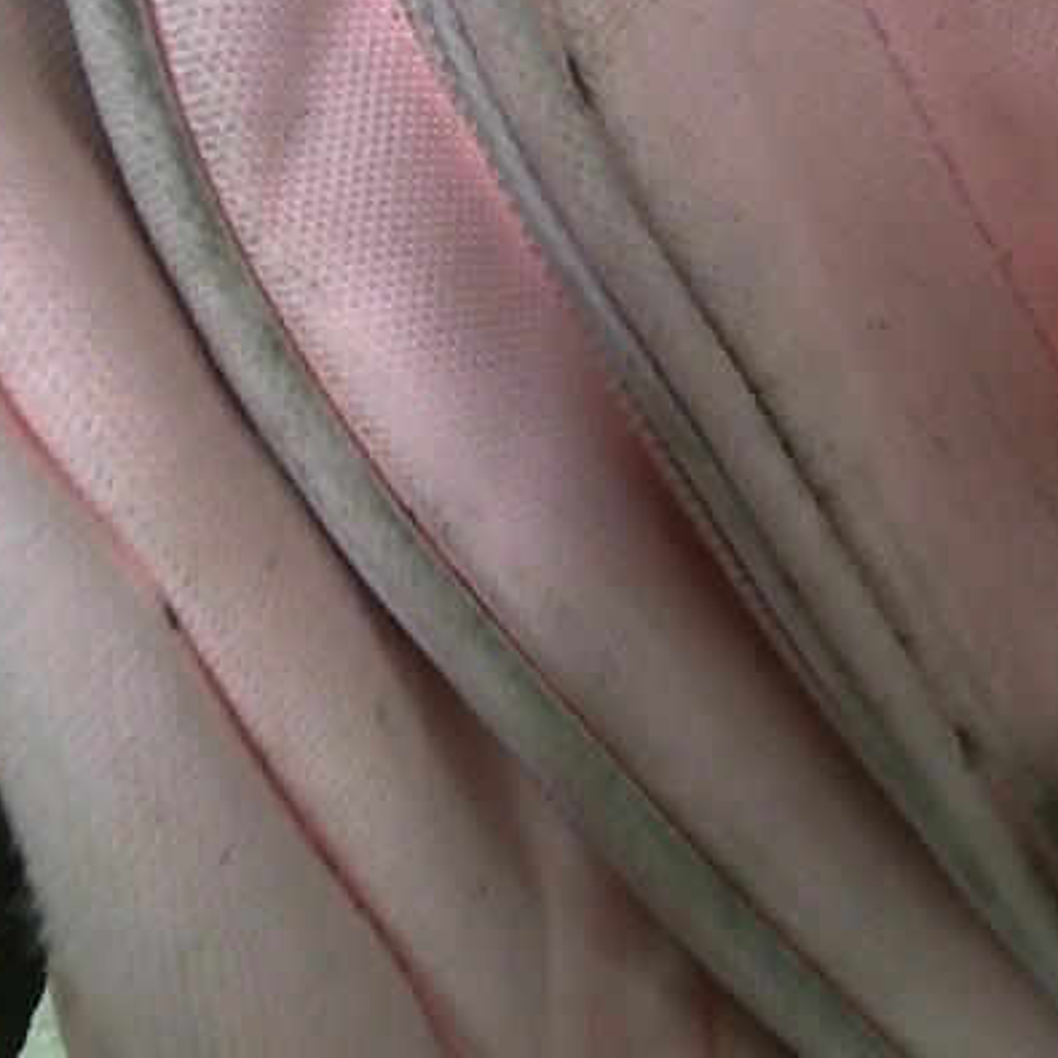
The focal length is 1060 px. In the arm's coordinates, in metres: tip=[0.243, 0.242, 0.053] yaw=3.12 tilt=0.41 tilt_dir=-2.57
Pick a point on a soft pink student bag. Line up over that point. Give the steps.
Soft pink student bag: at (603, 341)
Going straight down, the gripper lands at: (585, 789)
Gap right in the image ≈ 0.001 m
Gap up in the image ≈ 0.040 m
Image right, in the arm's axes = (cos(yaw), sin(yaw)) = (cos(3.12), sin(3.12)) = (-1.000, 0.022)
Image up, in the arm's axes = (-sin(yaw), cos(yaw)) = (-0.022, -1.000)
Move = gap right * image right + gap up * image up = 0.001 * (-1.000, 0.022) + 0.040 * (-0.022, -1.000) = (-0.002, -0.040) m
Target = tip + move = (0.243, 0.242) + (-0.002, -0.040) = (0.241, 0.202) m
Length of the move = sqrt((-0.002)^2 + (-0.040)^2) = 0.040 m
Lined up to begin with (within 0.02 m)? 0.040 >= 0.02, so no
